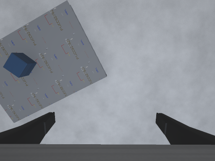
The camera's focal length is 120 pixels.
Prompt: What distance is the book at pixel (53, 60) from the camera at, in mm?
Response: 213

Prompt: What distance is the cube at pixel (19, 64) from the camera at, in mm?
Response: 188

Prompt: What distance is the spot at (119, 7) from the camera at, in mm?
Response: 213

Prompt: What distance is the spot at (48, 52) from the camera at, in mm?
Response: 211

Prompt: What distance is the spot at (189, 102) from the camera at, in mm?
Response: 247

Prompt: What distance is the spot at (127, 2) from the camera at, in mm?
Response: 211

